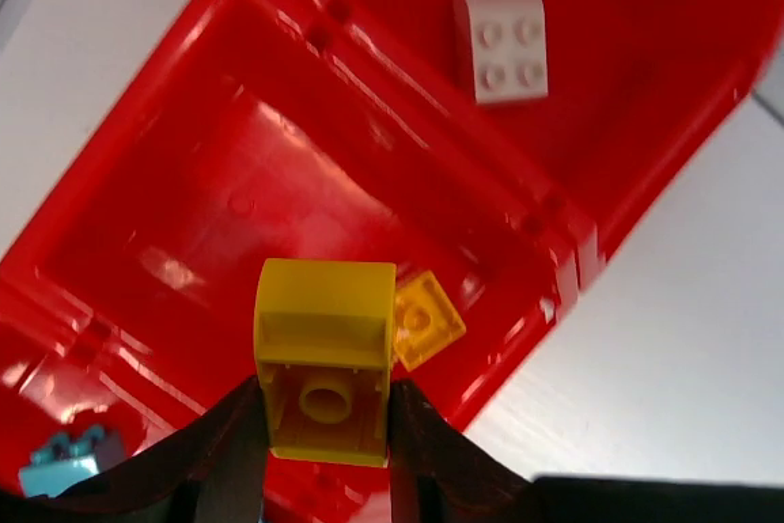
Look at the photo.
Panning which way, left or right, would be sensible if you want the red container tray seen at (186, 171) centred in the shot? left
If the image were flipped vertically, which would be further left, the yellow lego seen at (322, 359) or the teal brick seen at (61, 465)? the teal brick
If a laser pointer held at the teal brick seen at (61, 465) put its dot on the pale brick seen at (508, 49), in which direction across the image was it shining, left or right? right
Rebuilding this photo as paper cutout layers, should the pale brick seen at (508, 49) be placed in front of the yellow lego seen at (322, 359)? no
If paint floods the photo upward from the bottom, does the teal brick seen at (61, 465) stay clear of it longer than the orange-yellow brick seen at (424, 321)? no
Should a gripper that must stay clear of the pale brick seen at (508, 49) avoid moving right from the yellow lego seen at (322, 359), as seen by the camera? yes
